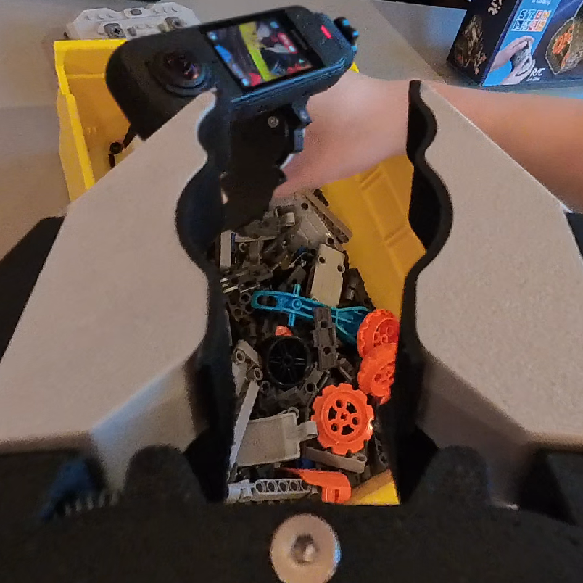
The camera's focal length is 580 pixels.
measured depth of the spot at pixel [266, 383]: 37.9 cm
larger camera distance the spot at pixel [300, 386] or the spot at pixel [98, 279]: the spot at pixel [300, 386]
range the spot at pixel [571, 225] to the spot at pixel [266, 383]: 30.2 cm
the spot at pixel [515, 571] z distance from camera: 5.5 cm
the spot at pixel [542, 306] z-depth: 7.8 cm
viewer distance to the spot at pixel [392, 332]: 41.7 cm
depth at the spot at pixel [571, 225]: 8.8 cm
